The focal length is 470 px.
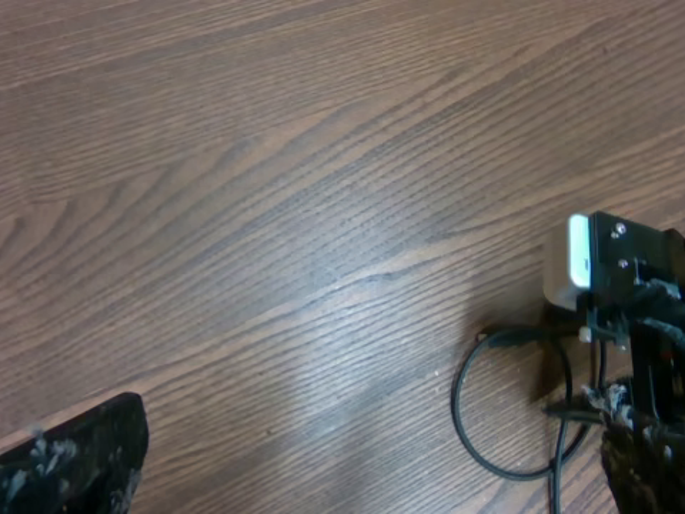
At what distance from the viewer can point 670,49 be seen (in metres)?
0.406

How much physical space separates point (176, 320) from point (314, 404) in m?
0.101

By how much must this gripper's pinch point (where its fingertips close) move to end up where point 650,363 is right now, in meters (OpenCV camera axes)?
(0.147, 0.020, 0.124)

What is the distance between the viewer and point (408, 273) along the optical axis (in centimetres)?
32.3

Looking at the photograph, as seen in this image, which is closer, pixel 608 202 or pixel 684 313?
pixel 684 313

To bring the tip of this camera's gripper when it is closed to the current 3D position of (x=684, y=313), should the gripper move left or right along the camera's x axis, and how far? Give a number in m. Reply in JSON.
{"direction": "right", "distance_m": 0.157}

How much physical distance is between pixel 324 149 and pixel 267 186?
5.0 cm

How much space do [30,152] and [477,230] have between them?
0.306m

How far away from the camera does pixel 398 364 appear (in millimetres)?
305

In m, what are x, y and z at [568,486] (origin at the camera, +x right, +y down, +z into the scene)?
(0.151, 0.154, 0.296)

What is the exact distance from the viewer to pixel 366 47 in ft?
1.208

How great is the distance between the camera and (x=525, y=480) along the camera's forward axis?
29.4 centimetres

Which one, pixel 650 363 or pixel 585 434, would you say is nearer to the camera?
pixel 650 363

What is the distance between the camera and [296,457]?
28.5 centimetres

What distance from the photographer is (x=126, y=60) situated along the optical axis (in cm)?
34.3

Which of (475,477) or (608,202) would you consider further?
(608,202)

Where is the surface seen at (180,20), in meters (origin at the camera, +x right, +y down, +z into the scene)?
(-0.120, -0.176, 0.356)

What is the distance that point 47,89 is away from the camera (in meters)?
0.331

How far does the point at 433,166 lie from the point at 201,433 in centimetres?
23.9

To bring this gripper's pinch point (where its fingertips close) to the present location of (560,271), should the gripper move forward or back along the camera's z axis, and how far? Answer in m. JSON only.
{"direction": "forward", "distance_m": 0.117}

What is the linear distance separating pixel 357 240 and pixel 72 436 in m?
0.257

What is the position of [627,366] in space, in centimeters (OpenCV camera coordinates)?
(20.9, 8.0, 32.1)

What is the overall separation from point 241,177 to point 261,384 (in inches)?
5.51

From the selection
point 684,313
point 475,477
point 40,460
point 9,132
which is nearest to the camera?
point 40,460

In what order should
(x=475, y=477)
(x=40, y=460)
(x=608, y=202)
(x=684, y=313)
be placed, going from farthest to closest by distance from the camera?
(x=608, y=202) → (x=475, y=477) → (x=684, y=313) → (x=40, y=460)

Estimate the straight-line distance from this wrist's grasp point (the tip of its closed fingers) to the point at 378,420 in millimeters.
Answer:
213

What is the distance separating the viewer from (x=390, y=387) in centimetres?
30.1
